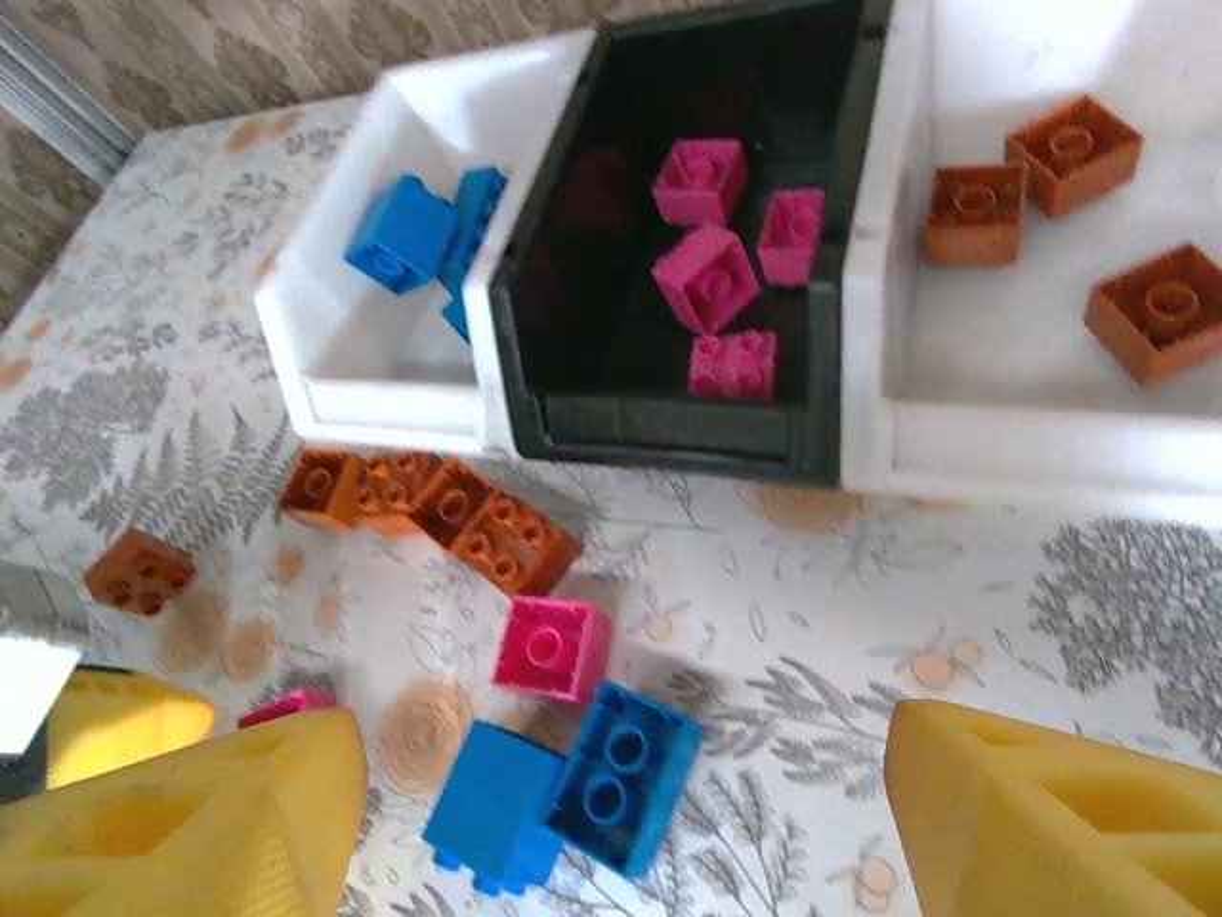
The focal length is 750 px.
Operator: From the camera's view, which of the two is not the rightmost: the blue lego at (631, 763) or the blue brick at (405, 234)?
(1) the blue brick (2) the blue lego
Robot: 1
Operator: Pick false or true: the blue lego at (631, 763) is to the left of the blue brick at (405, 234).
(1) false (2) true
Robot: 1
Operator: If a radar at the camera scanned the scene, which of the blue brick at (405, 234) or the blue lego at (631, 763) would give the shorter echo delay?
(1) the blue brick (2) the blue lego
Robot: 2
